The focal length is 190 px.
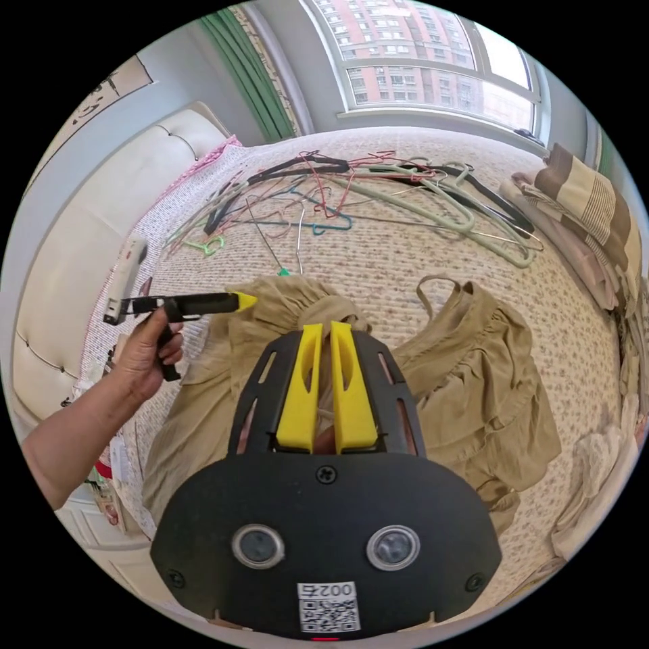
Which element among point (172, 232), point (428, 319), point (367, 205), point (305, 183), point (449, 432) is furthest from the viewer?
point (172, 232)

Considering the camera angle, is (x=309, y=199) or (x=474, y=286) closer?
(x=474, y=286)

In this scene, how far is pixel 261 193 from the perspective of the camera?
1.827 feet

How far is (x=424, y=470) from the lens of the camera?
0.043 m

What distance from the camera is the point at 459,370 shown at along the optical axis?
0.179 m

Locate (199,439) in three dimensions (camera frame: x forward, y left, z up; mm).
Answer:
(269, 237, -201)

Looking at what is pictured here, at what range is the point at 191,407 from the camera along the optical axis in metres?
0.295

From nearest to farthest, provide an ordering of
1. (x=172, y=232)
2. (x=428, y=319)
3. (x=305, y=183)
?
1. (x=428, y=319)
2. (x=305, y=183)
3. (x=172, y=232)

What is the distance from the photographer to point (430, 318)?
253 mm

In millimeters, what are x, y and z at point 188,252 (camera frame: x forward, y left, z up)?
(557, 513, 286)

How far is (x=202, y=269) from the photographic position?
1.581 ft

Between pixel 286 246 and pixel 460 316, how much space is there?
375mm

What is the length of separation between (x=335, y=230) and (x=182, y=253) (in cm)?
61.0

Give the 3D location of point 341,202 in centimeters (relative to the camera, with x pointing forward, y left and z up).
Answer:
(41.6, -3.5, 32.0)

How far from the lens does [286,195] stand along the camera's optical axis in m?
0.499

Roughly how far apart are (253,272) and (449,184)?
521 millimetres

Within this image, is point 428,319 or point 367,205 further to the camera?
point 367,205

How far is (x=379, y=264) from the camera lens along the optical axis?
1.069 ft

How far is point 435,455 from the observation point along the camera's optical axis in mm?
159

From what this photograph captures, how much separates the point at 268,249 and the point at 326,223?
5.96 inches

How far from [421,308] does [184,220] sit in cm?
104.7

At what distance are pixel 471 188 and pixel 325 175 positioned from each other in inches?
17.05

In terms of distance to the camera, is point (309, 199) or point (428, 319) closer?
point (428, 319)
